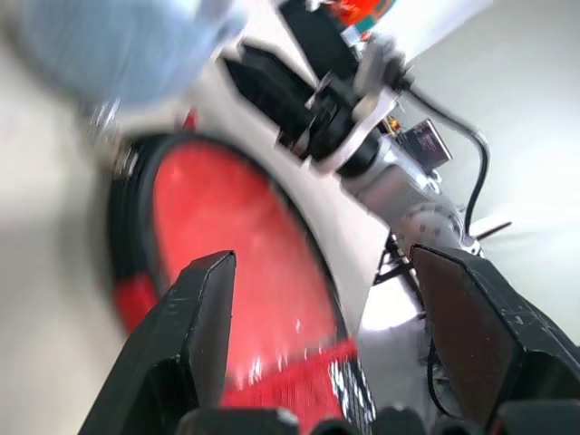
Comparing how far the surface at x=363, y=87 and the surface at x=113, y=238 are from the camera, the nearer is the surface at x=113, y=238.
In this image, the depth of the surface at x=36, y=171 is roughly 6 inches.
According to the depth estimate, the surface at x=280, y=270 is 10 inches from the camera.
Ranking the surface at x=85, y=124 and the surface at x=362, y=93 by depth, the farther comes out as the surface at x=362, y=93.
